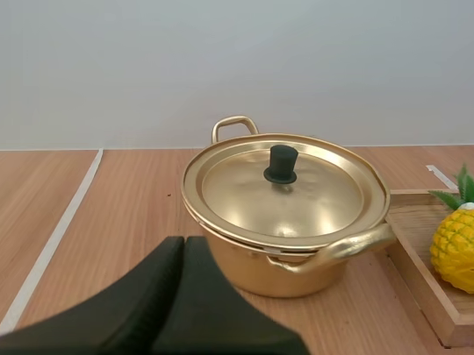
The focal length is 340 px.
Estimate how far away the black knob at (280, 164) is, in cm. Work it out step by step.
Physical size ≈ 3.2 cm
Edges: (279, 183), (282, 145)
Size in the image = √((282 - 279)² + (183 - 145)²) = 38 px
Depth = focal length × physical size / size in the image = 340 × 3.2 / 38 = 28.6 cm
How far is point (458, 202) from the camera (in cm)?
30.7
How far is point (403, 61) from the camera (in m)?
0.445
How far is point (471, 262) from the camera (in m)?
0.243
